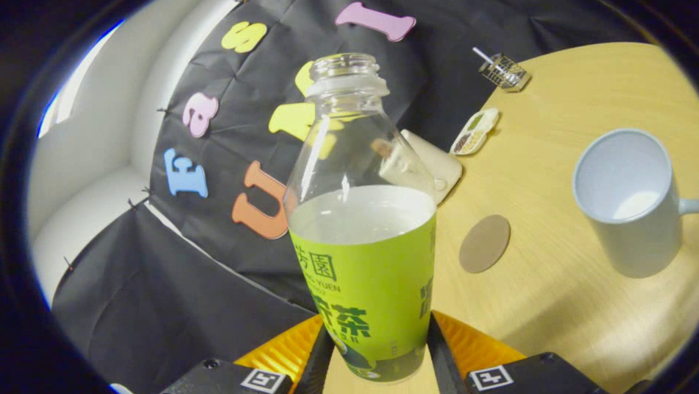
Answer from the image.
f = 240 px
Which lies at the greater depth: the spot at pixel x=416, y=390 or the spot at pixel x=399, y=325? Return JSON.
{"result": "spot at pixel x=416, y=390"}
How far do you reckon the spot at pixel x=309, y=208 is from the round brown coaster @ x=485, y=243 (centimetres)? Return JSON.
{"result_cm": 31.7}
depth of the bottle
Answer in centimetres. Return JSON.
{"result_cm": 7.5}
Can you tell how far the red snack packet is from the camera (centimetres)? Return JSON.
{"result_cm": null}
